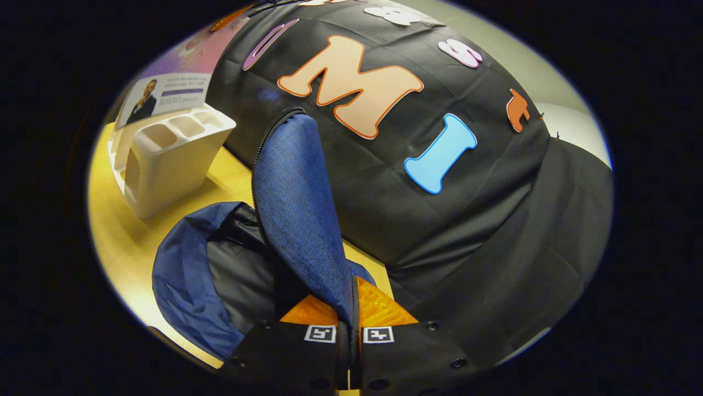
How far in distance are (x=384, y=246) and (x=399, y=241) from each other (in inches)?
2.34

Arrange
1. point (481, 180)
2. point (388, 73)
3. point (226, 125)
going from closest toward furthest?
point (226, 125) → point (388, 73) → point (481, 180)

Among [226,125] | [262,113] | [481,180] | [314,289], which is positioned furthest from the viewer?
[481,180]

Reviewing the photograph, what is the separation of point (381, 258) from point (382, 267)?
0.125 feet

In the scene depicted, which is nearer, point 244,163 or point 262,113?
point 262,113

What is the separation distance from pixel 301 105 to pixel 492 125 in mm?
713

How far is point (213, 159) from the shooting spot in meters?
0.295

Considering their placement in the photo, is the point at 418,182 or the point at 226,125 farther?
the point at 418,182

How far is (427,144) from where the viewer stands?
0.506 metres

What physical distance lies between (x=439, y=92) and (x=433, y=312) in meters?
1.022

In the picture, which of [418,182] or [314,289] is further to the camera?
[418,182]

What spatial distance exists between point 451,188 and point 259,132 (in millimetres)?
703

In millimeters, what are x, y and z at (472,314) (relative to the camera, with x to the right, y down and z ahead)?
(496, 524, 464)

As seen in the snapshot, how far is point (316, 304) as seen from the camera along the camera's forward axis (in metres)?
0.090

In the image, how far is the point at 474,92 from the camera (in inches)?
16.26

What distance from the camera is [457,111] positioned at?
0.457 metres

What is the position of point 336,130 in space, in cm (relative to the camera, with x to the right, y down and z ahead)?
(-5.0, -25.1, 49.2)

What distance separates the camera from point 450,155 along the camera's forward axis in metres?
0.518

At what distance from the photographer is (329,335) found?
0.060 m

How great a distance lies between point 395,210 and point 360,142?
0.279 meters

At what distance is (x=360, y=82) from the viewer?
418 mm

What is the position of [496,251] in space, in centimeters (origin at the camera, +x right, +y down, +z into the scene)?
(62.4, 23.8, 55.5)

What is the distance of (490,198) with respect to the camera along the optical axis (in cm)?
57.1
